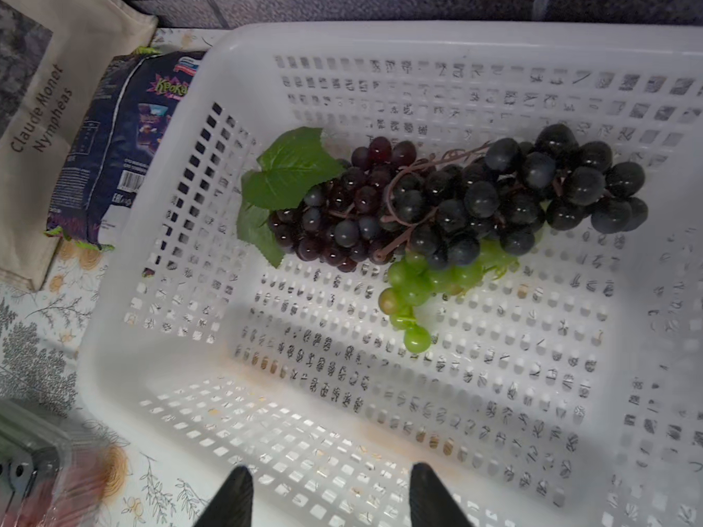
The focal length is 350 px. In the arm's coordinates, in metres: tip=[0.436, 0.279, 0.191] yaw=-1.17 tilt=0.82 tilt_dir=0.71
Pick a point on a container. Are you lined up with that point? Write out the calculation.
Container: pixel (608, 403)
Spot straight below the gripper: (403, 436)
Offset right in the picture ≈ 0.125 m
Offset up in the picture ≈ 0.022 m
Picture right, in the arm's axes = (cos(yaw), sin(yaw)) = (cos(-1.17), sin(-1.17)) = (0.390, -0.921)
Picture up, in the arm's axes = (-sin(yaw), cos(yaw)) = (0.921, 0.390)
Move = offset right × picture right + offset up × picture up = 0.125 × (0.390, -0.921) + 0.022 × (0.921, 0.390) = (0.069, -0.107) m
Goal = tip + move = (0.436, 0.279) + (0.069, -0.107) = (0.505, 0.172) m
Length of the move = √(0.069² + (-0.107)²) = 0.127 m
Lined up (within 0.02 m)? 0.127 ≥ 0.02, so no
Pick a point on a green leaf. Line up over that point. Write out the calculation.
Green leaf: pixel (295, 163)
Spot straight below the gripper: (403, 436)
Offset right in the picture ≈ -0.060 m
Offset up in the picture ≈ 0.180 m
Picture right, in the arm's axes = (cos(yaw), sin(yaw)) = (cos(-1.17), sin(-1.17)) = (0.390, -0.921)
Picture up, in the arm's axes = (-sin(yaw), cos(yaw)) = (0.921, 0.390)
Move = offset right × picture right + offset up × picture up = -0.060 × (0.390, -0.921) + 0.180 × (0.921, 0.390) = (0.142, 0.125) m
Goal = tip + move = (0.436, 0.279) + (0.142, 0.125) = (0.578, 0.404) m
Length of the move = √(0.142² + 0.125²) = 0.189 m
Lined up before moving (within 0.02 m)? 0.189 ≥ 0.02, so no
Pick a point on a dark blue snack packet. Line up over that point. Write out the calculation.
Dark blue snack packet: pixel (145, 83)
Spot straight below the gripper: (403, 436)
Offset right in the picture ≈ -0.223 m
Offset up in the picture ≈ 0.301 m
Picture right, in the arm's axes = (cos(yaw), sin(yaw)) = (cos(-1.17), sin(-1.17)) = (0.390, -0.921)
Picture up, in the arm's axes = (-sin(yaw), cos(yaw)) = (0.921, 0.390)
Move = offset right × picture right + offset up × picture up = -0.223 × (0.390, -0.921) + 0.301 × (0.921, 0.390) = (0.190, 0.323) m
Goal = tip + move = (0.436, 0.279) + (0.190, 0.323) = (0.626, 0.602) m
Length of the move = √(0.190² + 0.323²) = 0.375 m
Lined up before moving (within 0.02 m)? 0.375 ≥ 0.02, so no
